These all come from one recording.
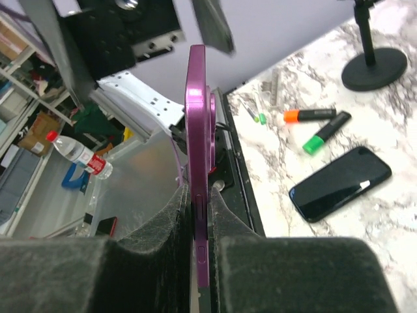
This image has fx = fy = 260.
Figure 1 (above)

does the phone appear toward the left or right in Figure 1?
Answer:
right
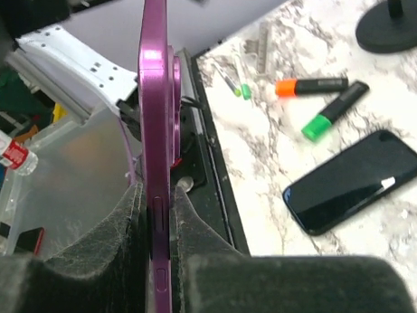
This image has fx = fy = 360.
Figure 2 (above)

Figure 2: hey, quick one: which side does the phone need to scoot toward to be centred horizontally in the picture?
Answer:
left
